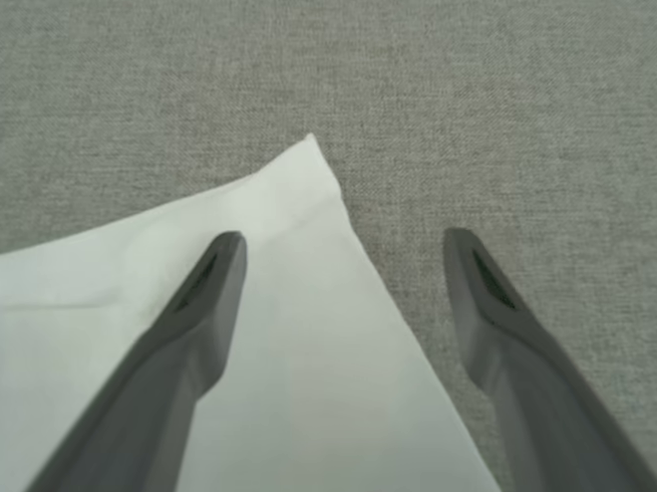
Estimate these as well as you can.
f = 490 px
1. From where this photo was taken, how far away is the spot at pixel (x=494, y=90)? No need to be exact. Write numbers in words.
one hundred fifty-eight millimetres
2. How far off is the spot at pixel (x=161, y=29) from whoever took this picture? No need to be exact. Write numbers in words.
one hundred sixty-three millimetres
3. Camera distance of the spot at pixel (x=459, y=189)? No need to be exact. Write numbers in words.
one hundred forty-nine millimetres
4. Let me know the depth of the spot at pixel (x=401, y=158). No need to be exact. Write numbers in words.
one hundred forty-seven millimetres
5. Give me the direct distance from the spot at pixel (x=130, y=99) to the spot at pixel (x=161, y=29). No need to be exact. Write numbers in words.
thirty-two millimetres
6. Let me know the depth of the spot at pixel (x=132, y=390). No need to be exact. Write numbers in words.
sixty-nine millimetres
